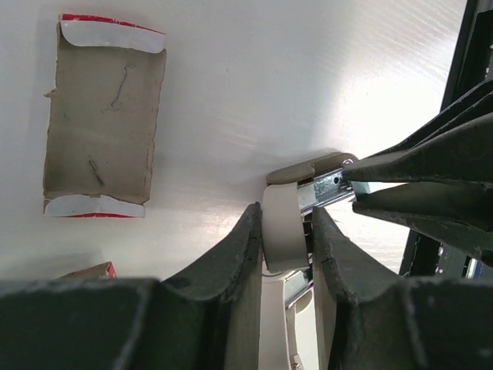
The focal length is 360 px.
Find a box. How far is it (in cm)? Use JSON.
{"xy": [102, 118], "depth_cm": 14.9}
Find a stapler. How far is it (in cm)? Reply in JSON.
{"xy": [281, 238], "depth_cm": 13.4}
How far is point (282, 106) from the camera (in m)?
0.194
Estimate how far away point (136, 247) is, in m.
0.165
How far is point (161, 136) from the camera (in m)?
0.164
